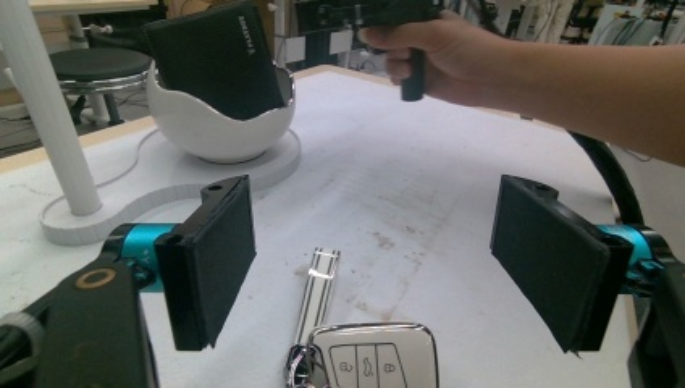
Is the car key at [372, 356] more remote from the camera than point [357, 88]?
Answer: no
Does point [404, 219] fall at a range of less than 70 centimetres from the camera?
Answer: yes
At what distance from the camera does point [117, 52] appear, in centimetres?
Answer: 109.2 centimetres
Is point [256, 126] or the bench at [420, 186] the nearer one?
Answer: point [256, 126]
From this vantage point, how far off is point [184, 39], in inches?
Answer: 11.6 inches
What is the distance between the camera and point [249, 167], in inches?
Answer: 13.4 inches
